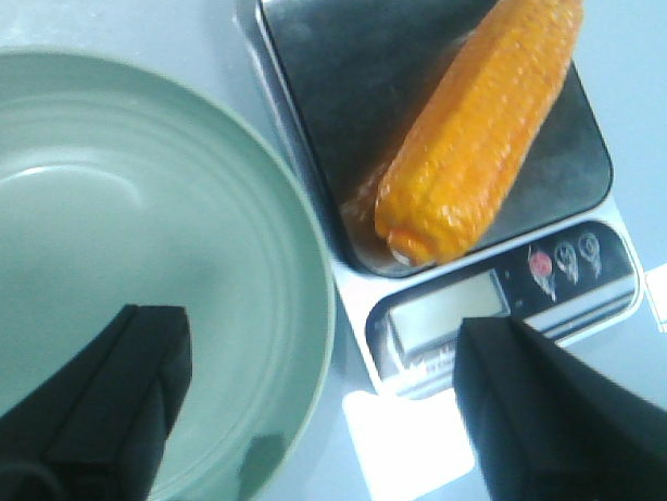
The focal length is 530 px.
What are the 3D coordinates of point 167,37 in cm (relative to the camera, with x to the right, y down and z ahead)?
(-7.4, -9.5, 23.5)

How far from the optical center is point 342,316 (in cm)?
22.8

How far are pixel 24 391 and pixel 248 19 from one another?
180 millimetres

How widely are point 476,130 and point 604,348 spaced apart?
6.46 inches

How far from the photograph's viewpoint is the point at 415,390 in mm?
225

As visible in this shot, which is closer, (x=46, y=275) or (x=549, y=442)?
(x=549, y=442)

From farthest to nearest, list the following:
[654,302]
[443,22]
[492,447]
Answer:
1. [654,302]
2. [443,22]
3. [492,447]

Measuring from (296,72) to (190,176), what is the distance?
62 mm

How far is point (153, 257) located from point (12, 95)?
8.1cm

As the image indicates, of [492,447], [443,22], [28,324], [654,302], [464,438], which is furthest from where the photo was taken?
[654,302]

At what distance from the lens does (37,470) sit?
70 millimetres

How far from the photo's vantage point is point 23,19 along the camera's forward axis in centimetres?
22.0

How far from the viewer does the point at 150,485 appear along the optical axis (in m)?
0.091

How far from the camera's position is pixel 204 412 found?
0.715ft

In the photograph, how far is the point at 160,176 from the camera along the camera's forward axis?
0.723ft

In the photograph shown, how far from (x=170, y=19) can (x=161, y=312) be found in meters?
0.179

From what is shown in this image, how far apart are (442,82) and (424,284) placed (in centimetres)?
8.4

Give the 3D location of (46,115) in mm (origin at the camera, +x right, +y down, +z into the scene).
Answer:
(-113, -53, 208)

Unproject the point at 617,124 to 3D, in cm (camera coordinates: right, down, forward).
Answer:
(15.9, -7.1, 29.9)

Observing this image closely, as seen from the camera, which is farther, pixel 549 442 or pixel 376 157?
pixel 376 157

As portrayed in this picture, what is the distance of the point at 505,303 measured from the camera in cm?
24.0

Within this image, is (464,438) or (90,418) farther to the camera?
(464,438)

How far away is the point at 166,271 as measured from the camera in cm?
22.0
